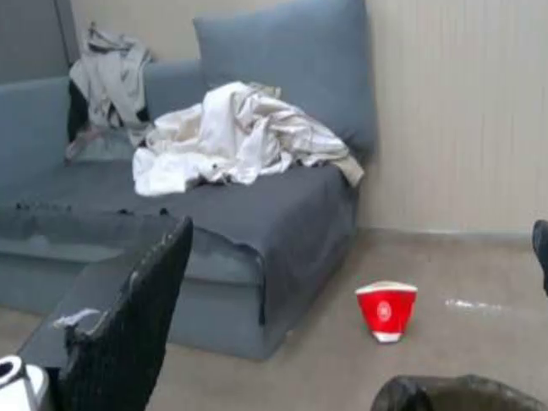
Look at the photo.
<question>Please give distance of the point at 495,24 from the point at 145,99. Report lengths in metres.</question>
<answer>About 1.319 metres apart.</answer>
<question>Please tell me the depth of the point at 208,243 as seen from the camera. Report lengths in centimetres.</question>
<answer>About 98.9 centimetres from the camera.</answer>
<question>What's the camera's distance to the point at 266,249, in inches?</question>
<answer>I'd say 36.2 inches.</answer>
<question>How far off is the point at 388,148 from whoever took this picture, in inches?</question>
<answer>The depth is 59.6 inches.</answer>
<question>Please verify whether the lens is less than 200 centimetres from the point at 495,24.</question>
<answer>yes</answer>
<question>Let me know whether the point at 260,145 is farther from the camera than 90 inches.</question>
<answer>no</answer>
